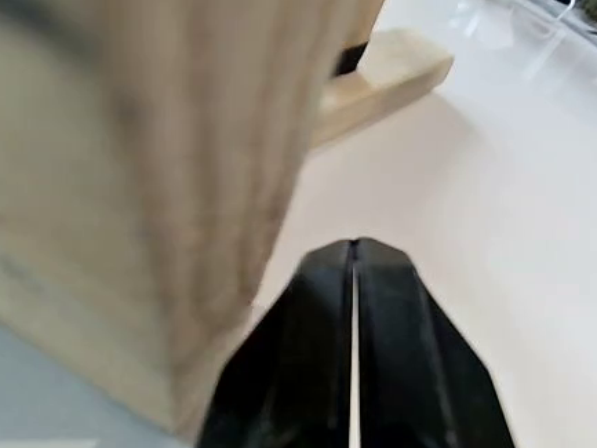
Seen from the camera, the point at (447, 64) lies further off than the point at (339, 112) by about 7 centimeters.
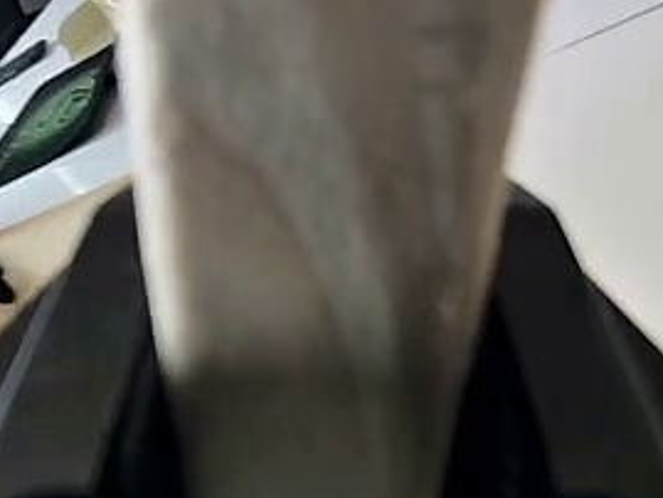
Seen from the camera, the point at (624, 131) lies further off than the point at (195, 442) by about 28 centimeters.
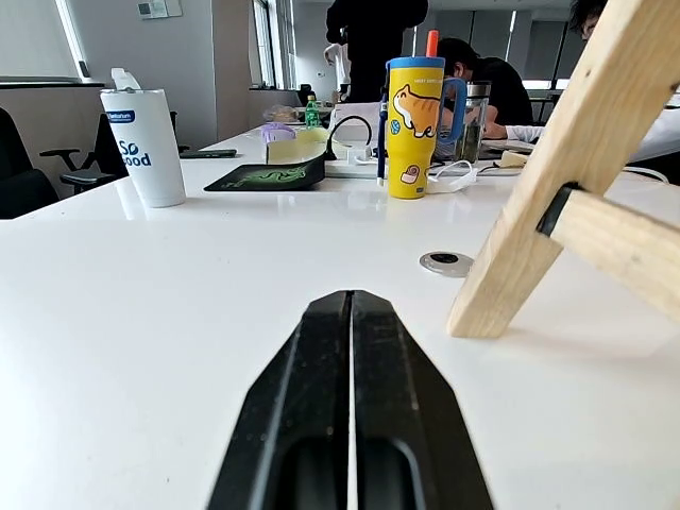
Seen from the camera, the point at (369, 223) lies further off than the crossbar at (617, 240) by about 33 centimeters.
